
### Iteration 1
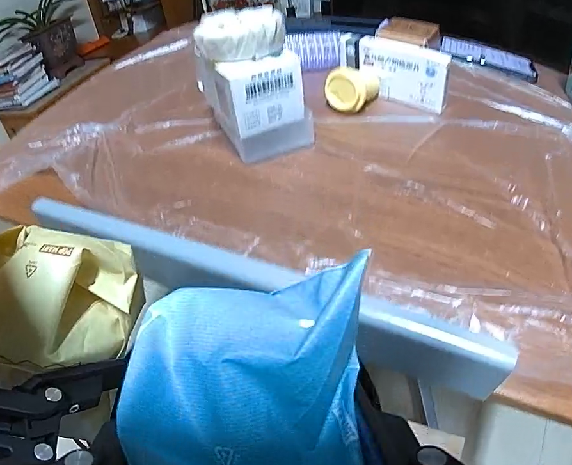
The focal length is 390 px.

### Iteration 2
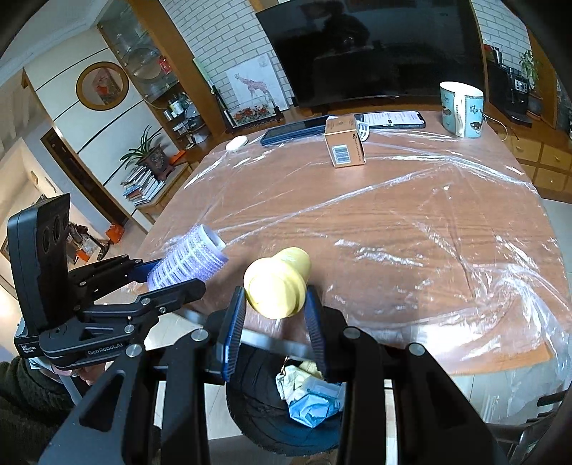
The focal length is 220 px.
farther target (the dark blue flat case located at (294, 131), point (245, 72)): Point (245, 72).
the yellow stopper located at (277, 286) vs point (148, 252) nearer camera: The yellow stopper located at (277, 286).
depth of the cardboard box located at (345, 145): 27 centimetres.
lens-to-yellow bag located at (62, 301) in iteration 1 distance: 13 centimetres.
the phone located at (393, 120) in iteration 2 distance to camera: 32 centimetres.
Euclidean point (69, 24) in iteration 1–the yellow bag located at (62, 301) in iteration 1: 190 centimetres.
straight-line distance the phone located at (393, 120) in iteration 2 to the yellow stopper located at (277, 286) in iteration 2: 39 centimetres.
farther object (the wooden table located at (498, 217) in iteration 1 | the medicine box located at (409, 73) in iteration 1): The medicine box.
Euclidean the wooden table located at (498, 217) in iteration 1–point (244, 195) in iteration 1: 16 centimetres.
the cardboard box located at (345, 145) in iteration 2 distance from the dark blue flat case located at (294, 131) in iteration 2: 16 centimetres.
